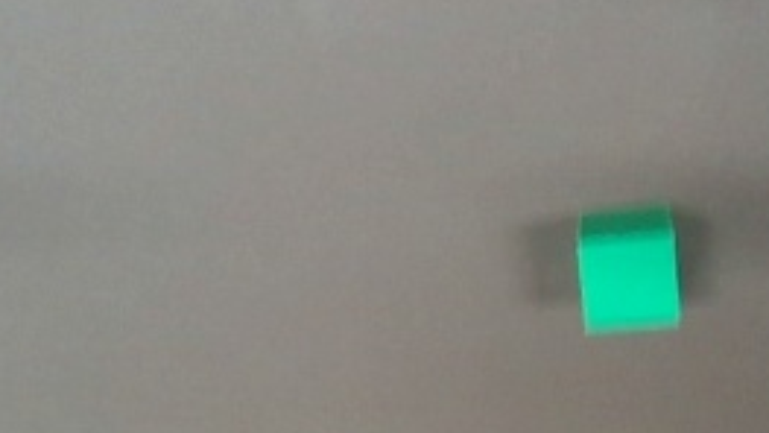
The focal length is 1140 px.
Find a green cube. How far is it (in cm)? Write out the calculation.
Position in the image: (624, 258)
Opposite edges: (623, 209), (633, 331)
Span in the image = sqrt((633 - 623)^2 + (331 - 209)^2) = 122 px
True span: about 4.8 cm
Depth = focal length * true span / span in the image = 1140 * 4.8 / 122 = 44.9 cm
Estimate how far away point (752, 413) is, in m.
0.463
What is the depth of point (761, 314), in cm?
45.0
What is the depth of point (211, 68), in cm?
43.4
